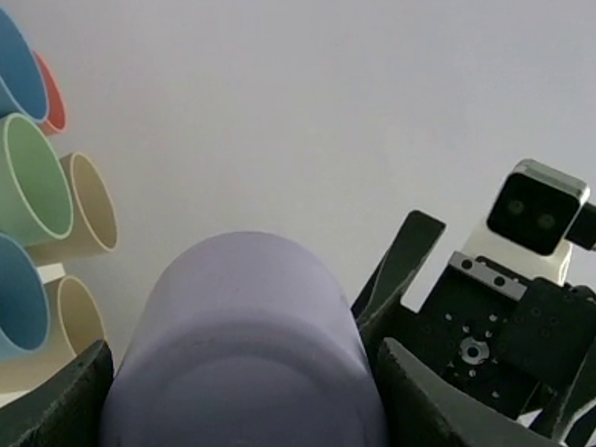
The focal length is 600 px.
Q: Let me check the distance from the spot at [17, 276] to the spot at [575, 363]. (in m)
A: 0.337m.
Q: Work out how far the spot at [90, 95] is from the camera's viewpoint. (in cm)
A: 75.8cm.
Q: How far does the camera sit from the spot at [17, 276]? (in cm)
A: 38.2cm.
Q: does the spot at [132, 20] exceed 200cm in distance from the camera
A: No.
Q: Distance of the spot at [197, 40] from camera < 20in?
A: No.
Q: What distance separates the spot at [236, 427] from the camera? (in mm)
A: 114mm.
